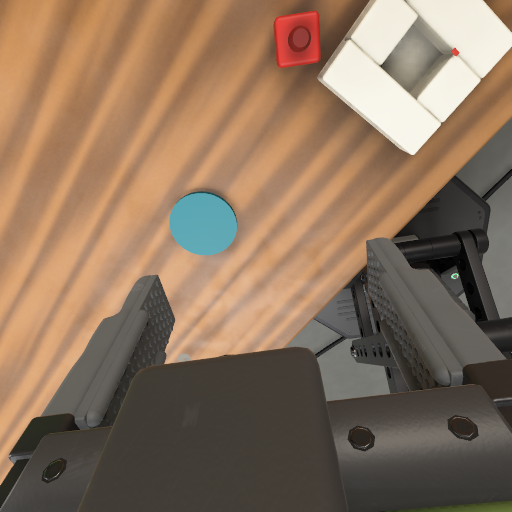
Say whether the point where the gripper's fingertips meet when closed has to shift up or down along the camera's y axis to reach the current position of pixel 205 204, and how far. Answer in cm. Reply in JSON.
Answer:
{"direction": "up", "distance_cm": 5.7}

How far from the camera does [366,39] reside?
0.21 metres

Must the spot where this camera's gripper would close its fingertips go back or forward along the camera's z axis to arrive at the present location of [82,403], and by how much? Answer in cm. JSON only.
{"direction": "back", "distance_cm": 6.3}

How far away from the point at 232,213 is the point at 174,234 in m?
0.06

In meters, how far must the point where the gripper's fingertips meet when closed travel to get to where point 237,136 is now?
0.15

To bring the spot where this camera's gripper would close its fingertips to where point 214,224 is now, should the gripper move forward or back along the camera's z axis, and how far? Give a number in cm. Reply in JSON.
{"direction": "forward", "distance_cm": 13.9}

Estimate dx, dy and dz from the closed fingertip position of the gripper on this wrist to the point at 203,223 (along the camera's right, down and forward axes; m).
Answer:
(-0.050, -0.041, 0.139)

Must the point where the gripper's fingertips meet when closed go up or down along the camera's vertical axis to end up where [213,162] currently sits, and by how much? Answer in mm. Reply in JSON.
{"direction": "up", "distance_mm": 90}

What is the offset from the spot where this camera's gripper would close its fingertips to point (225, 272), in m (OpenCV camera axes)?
(-0.034, 0.004, 0.169)

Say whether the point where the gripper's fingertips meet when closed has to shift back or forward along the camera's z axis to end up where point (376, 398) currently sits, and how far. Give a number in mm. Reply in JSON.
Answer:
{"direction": "back", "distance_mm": 90}

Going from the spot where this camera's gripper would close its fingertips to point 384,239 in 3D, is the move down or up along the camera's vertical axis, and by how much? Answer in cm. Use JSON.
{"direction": "up", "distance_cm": 1.9}

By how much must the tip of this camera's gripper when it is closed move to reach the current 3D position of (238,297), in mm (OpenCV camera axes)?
(-22, 30, 183)

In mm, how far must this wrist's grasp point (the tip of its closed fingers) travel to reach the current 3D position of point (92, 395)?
84

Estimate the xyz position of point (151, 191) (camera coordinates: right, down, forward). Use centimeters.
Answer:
(-9.0, -5.5, 28.8)

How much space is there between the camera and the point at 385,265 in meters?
0.13

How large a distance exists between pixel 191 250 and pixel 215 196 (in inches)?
2.27

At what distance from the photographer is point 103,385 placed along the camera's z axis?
0.10 metres

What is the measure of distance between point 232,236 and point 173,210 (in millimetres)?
56

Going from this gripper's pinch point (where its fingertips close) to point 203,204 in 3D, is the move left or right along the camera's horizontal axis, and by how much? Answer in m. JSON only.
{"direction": "left", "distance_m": 0.049}

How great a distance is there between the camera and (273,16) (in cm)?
22.9
